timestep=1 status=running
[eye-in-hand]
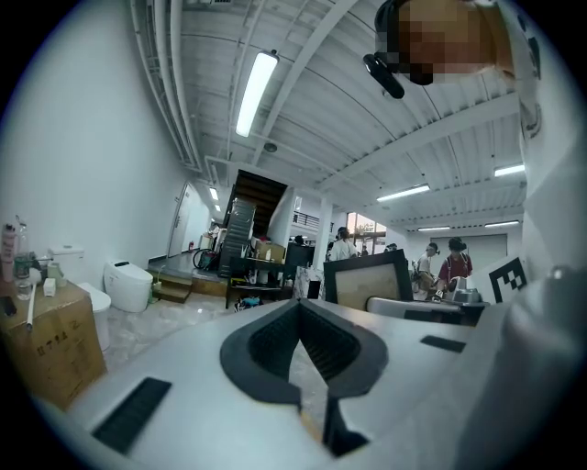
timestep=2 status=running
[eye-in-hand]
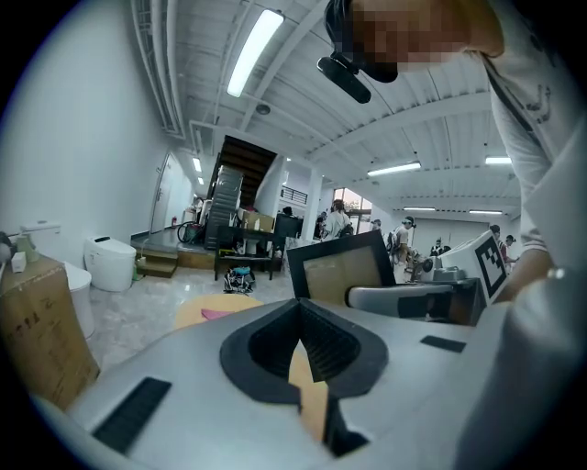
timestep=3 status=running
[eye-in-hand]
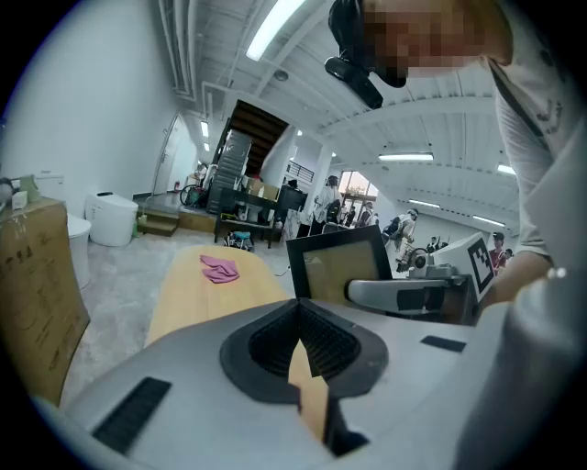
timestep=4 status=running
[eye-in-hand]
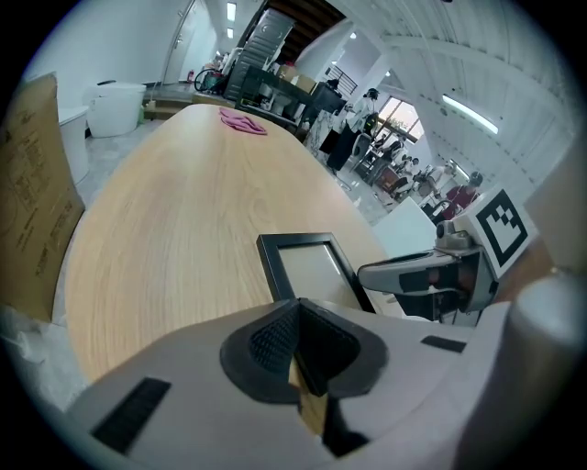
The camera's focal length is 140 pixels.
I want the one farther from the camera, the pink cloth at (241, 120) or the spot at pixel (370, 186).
The spot at pixel (370, 186)
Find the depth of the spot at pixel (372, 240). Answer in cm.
29 centimeters
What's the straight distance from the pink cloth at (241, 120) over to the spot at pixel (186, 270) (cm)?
49 centimeters
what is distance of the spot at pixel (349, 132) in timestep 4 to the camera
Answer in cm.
188 centimeters
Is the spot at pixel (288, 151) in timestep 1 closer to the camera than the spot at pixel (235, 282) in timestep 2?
No
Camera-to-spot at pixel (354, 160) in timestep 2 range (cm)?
282 centimeters
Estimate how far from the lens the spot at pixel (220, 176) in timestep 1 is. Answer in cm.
346 centimeters
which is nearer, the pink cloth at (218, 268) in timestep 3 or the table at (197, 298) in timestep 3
The table
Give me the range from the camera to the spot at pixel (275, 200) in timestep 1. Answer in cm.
379 centimeters
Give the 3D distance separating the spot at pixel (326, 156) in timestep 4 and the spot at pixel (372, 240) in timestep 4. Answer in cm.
252 centimeters
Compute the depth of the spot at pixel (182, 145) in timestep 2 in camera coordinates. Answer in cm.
261 centimeters
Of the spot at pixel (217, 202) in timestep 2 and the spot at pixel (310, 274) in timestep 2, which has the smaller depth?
The spot at pixel (310, 274) in timestep 2
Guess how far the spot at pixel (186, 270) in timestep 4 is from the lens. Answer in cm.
10 centimeters
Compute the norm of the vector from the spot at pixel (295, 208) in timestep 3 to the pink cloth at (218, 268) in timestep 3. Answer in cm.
281 centimeters
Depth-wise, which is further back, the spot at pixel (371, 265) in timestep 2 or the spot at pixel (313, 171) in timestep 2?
The spot at pixel (313, 171) in timestep 2
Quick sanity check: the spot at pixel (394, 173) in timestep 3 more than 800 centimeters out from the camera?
No
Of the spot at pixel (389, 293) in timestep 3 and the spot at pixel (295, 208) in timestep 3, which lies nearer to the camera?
The spot at pixel (389, 293) in timestep 3
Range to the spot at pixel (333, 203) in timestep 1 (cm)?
362 centimeters
